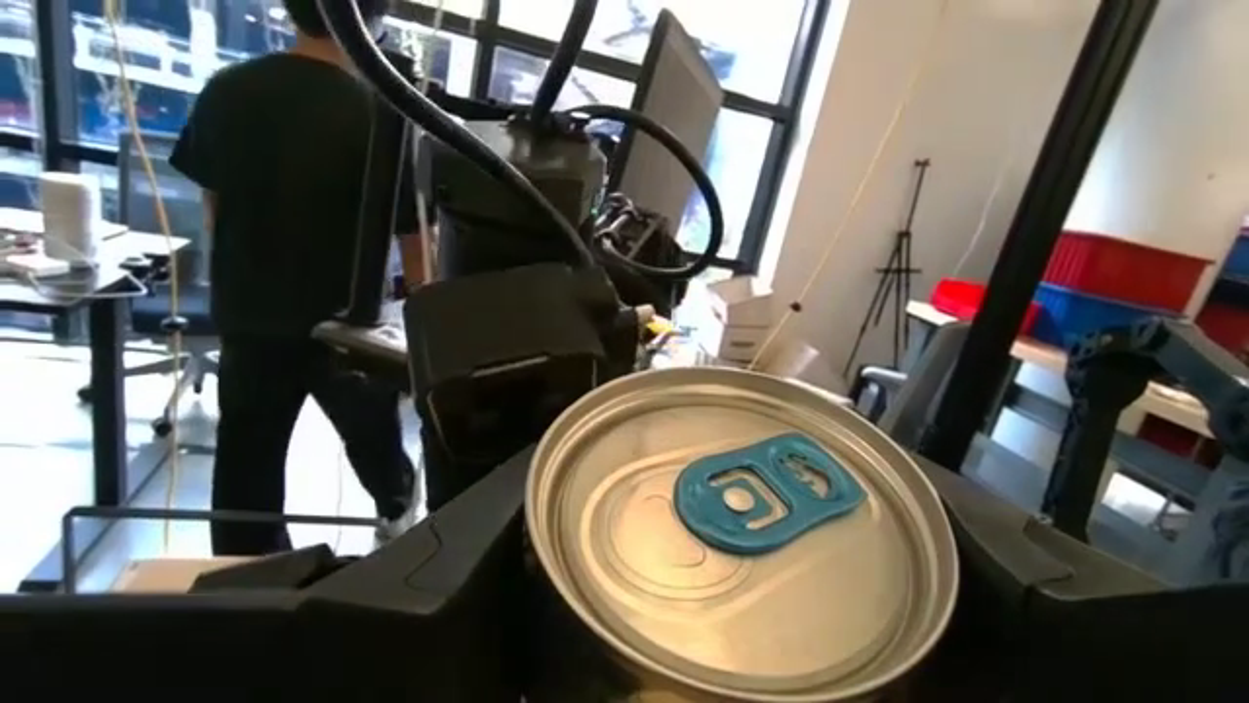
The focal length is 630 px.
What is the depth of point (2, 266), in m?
1.421
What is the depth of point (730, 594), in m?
0.076
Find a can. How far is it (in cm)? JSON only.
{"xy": [795, 621], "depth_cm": 7.3}
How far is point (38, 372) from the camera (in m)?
2.540
